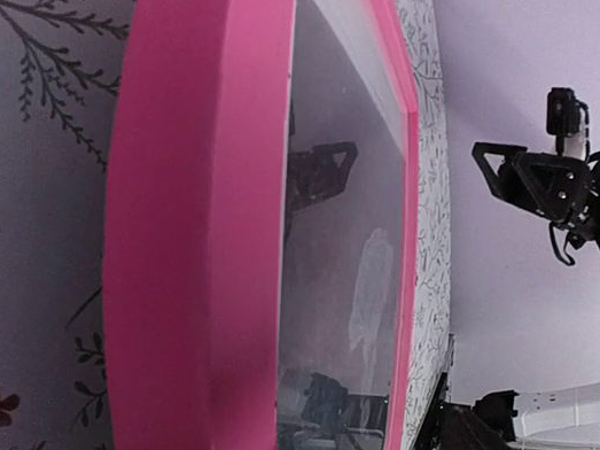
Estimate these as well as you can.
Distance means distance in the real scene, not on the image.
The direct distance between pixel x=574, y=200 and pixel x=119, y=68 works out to thirty-eight centimetres.
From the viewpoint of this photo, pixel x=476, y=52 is sixty centimetres away.
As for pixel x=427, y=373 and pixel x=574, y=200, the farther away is pixel x=427, y=373.
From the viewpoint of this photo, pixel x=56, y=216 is nine centimetres away.
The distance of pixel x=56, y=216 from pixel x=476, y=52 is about seventy-one centimetres.
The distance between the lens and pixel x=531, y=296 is sixty-five centimetres.
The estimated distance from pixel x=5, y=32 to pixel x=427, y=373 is sixty centimetres.
